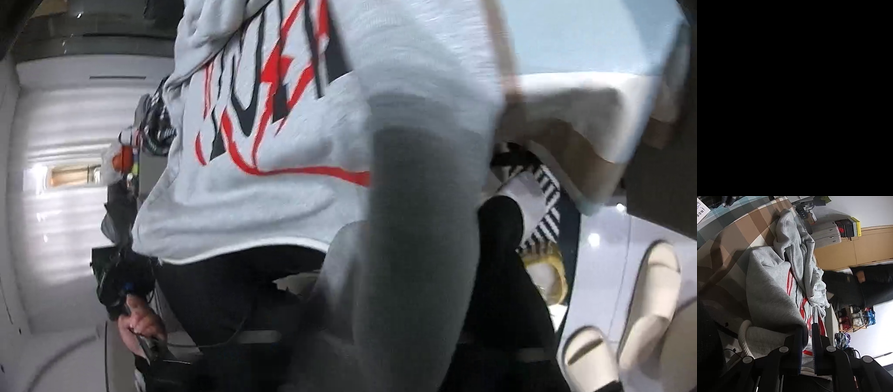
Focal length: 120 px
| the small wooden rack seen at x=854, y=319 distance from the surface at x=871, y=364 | 160 cm |
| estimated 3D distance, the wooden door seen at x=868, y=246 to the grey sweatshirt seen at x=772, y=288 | 226 cm |
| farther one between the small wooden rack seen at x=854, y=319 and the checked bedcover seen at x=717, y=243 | the small wooden rack |
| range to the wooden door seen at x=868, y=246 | 174 cm |
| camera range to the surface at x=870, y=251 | 180 cm |
